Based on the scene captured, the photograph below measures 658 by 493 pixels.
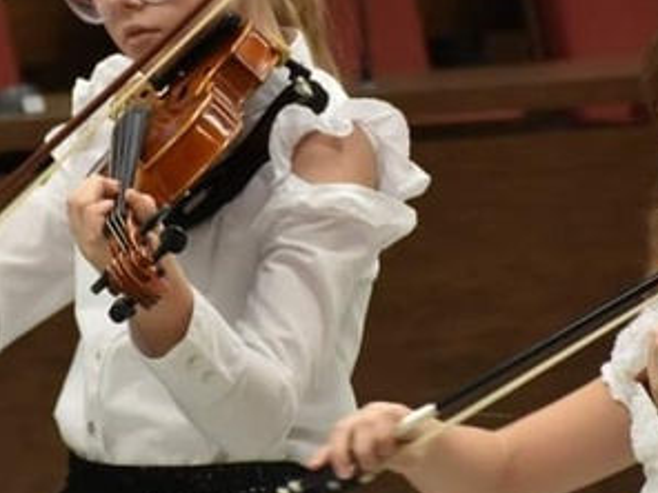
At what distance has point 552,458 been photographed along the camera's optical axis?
3.67m

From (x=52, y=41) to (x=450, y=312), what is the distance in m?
1.69

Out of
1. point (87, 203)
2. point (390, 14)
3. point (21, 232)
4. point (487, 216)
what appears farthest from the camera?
point (390, 14)

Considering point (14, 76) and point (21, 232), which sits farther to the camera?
point (14, 76)

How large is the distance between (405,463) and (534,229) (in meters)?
3.86

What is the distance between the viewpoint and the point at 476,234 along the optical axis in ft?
23.2

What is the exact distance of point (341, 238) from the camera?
11.9ft

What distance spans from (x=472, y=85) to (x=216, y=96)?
3.87 meters

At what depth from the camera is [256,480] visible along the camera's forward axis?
3749 millimetres

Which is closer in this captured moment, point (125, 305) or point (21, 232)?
point (125, 305)

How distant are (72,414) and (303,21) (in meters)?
0.34

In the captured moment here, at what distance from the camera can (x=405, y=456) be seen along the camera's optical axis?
10.4 feet

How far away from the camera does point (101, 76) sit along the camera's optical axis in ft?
13.1

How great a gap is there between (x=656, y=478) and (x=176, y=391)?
404 millimetres

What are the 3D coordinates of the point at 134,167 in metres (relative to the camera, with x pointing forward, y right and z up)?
(3.30, -0.11, 0.05)

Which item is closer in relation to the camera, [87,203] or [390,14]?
[87,203]

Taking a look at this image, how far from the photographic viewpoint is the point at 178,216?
12.0 ft

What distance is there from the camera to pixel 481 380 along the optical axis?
10.4 feet

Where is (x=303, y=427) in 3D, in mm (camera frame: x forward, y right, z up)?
(3744, -17, -119)

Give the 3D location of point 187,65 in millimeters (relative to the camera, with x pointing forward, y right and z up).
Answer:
(3475, -86, 110)

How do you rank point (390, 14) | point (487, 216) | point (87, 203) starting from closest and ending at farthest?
point (87, 203)
point (487, 216)
point (390, 14)

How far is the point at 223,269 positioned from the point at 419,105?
348cm

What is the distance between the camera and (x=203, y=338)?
3342mm
